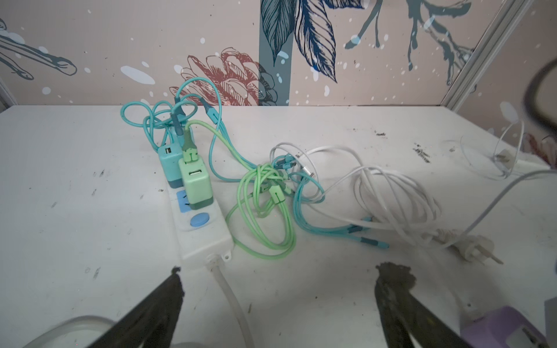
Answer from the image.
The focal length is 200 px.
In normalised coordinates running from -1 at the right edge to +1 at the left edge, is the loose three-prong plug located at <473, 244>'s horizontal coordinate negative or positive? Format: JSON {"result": "negative"}
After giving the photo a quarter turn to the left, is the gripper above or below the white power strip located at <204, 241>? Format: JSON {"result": "above"}
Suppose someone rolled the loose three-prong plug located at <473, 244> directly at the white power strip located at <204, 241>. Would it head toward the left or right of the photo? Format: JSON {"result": "left"}
